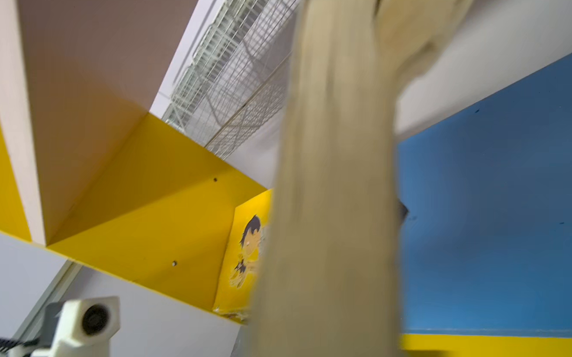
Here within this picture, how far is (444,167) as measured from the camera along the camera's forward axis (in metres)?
0.260

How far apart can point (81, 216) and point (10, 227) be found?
2.26 inches

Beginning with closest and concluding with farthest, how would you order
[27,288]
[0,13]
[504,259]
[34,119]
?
[0,13] → [34,119] → [504,259] → [27,288]

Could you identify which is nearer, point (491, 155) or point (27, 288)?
point (491, 155)

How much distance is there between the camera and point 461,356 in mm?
287

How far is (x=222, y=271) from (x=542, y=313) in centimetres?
35.7

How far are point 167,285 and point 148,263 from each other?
3.4 cm

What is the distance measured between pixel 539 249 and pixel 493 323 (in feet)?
0.172

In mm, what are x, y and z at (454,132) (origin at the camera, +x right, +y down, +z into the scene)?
(166, -42, 269)

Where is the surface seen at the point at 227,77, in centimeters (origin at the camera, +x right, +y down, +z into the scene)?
(-10.5, -17.6, 56.0)

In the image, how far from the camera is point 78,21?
12.3 centimetres

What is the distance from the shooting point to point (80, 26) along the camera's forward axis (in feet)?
0.415

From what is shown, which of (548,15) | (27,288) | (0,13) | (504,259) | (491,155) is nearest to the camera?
(0,13)

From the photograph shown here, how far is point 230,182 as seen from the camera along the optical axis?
47.8 cm

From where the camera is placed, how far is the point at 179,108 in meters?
0.664

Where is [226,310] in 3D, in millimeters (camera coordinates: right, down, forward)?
(-71, 152, 367)

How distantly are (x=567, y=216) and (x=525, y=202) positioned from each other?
0.026 meters

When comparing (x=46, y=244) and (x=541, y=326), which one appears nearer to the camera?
(x=541, y=326)

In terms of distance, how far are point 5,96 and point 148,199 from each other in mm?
291

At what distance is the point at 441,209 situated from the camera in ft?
0.793

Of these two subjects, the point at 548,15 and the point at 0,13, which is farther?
the point at 548,15

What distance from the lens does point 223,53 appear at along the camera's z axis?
517 mm

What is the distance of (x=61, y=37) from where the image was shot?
0.387ft
